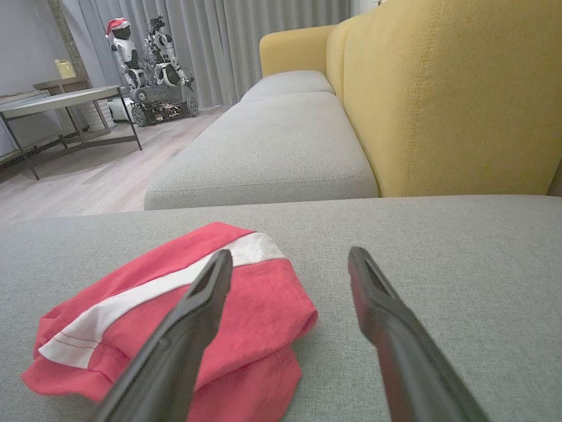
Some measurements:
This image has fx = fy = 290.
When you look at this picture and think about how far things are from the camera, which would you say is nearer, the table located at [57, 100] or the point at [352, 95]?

The point at [352, 95]

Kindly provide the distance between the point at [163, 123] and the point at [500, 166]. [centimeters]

325.8 centimeters

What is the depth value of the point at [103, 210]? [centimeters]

141.9 centimeters

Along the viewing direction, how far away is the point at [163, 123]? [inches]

125.4 inches

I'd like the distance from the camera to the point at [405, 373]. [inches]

2.4 inches

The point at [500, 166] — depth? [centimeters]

52.1 centimeters

